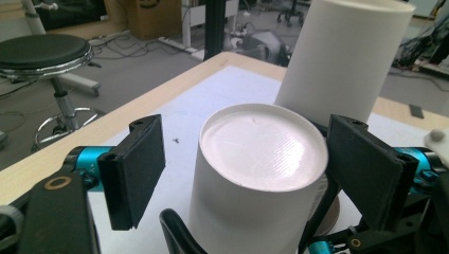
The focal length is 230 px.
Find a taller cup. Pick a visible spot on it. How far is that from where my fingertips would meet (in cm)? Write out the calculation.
Where the fingertips would meet: at (244, 142), depth ≈ 11.4 cm
Taller cup: at (343, 58), depth ≈ 13.2 cm
Ahead = object depth - fingertip depth = 13.2 - 11.4 = 1.8 cm
Right of the fingertips ≈ 5.9 cm
Down from the fingertips ≈ -4.7 cm
Total distance = √(ahead² + right² + down²) = √(1.8² + 5.9² + (-4.7)²) = 7.8 cm
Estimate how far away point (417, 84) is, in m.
2.033
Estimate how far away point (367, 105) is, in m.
0.147
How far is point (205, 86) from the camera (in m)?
0.439
